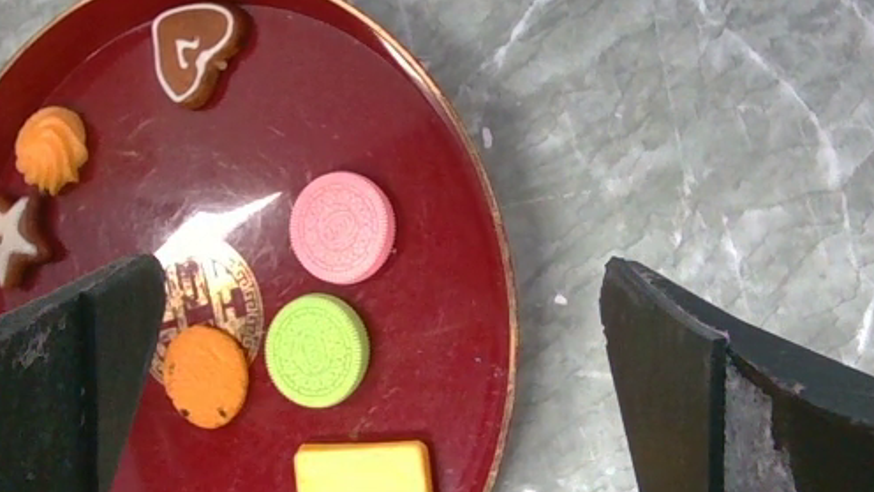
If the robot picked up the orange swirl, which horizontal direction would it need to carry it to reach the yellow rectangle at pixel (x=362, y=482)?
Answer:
right
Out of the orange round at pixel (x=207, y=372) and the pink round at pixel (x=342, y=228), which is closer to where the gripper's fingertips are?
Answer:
pink round
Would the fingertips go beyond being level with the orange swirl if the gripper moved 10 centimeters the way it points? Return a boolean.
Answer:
false
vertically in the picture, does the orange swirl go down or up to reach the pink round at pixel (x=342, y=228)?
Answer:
down
